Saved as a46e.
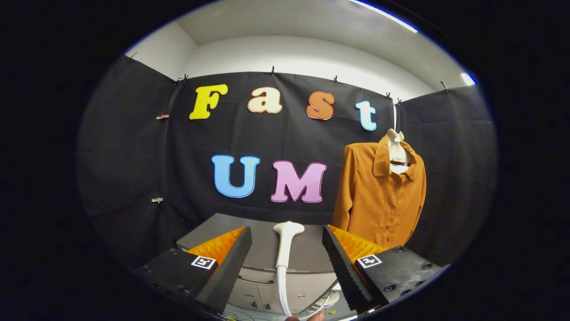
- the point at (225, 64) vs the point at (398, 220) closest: The point at (398, 220).
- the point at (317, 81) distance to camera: 960 millimetres.
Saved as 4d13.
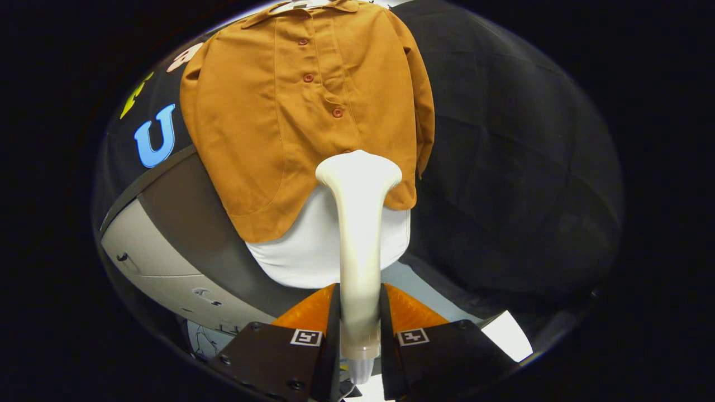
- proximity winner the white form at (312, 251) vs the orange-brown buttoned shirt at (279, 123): The orange-brown buttoned shirt.
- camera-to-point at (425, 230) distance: 1031 millimetres.
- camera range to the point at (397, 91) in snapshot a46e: 1052 millimetres.
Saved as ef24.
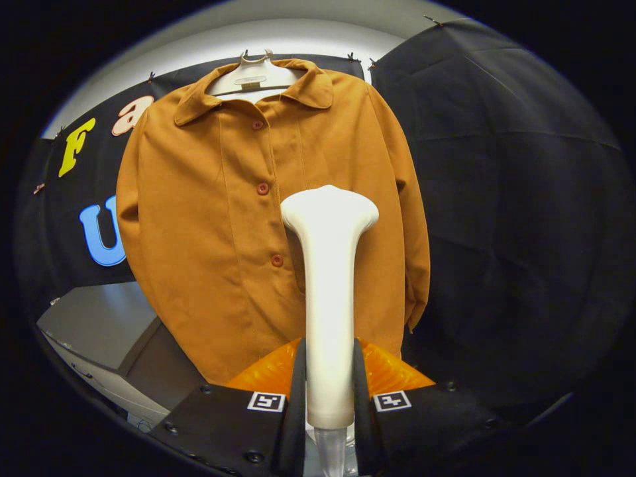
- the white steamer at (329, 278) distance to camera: 134 millimetres.
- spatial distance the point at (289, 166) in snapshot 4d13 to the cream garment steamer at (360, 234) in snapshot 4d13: 191 millimetres.
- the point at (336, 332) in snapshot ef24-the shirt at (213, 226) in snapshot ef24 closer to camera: The point at (336, 332) in snapshot ef24.
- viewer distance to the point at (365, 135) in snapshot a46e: 1033 millimetres.
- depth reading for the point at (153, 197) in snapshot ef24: 238 millimetres.
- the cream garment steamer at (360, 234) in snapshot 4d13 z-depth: 133 millimetres.
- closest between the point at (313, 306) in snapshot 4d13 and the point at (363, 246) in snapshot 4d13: The point at (313, 306) in snapshot 4d13.
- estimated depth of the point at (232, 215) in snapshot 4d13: 265 millimetres.
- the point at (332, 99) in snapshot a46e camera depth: 982 millimetres.
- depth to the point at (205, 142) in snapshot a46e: 881 millimetres.
